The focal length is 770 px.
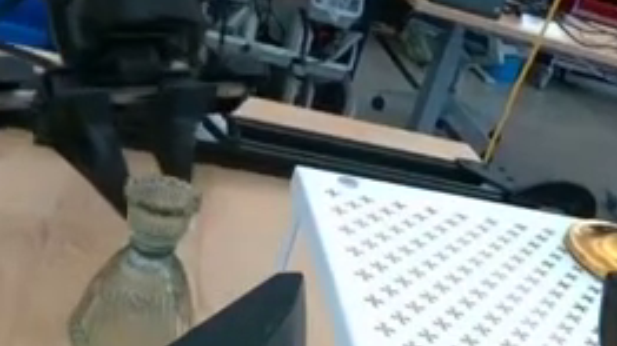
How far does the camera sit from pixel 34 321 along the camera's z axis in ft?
1.404

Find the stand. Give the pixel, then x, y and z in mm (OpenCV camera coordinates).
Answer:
(491, 335), at (66, 58, 269)

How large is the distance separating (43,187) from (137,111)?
0.142 m

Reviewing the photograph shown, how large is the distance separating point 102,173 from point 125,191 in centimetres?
1.7

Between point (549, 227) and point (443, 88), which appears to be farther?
point (443, 88)

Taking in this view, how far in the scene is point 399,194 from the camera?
1.174 ft

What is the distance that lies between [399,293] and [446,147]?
1.911ft

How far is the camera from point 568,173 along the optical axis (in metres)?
3.400

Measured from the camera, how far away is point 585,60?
2307 mm

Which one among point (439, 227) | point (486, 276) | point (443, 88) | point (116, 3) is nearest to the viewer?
point (486, 276)

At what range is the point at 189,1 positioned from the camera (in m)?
0.428

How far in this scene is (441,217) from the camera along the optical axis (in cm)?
34.9

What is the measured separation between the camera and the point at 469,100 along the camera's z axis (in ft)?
12.638

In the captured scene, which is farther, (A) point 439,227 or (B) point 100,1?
(B) point 100,1

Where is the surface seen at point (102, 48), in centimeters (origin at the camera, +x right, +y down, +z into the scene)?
(-11.3, -6.9, 43.3)

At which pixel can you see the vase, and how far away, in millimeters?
(140, 290), 435 millimeters

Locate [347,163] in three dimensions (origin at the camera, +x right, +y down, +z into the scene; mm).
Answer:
(37, -9, 706)

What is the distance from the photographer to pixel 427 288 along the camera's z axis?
0.945ft

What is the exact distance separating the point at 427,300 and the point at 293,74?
2.097 meters
